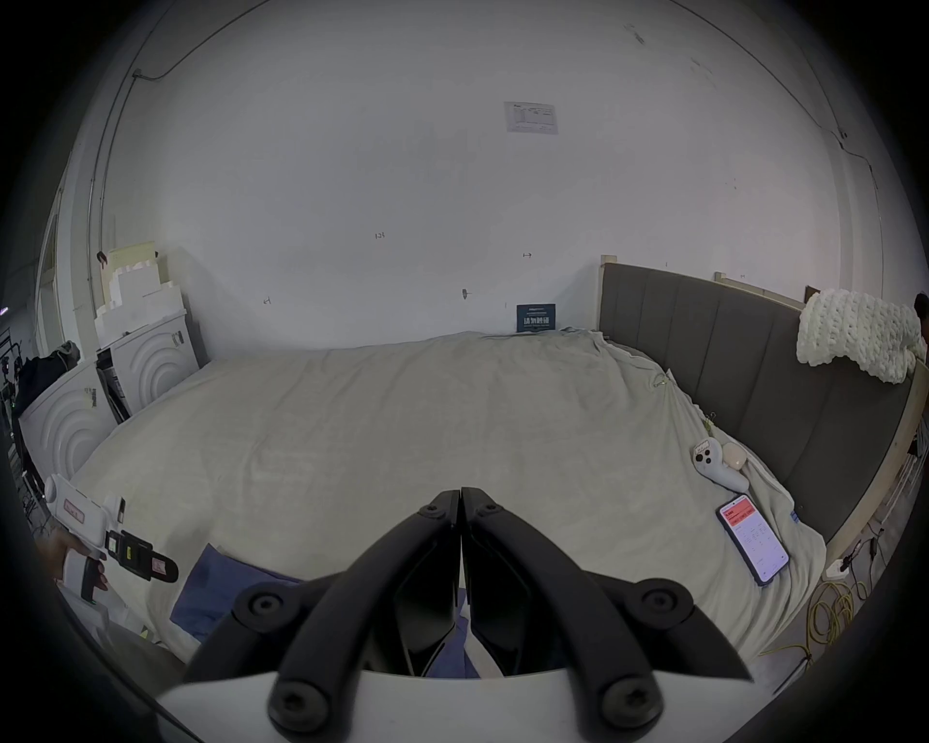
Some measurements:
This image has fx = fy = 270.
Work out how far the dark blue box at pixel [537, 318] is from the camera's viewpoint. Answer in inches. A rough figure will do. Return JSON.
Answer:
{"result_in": 47}
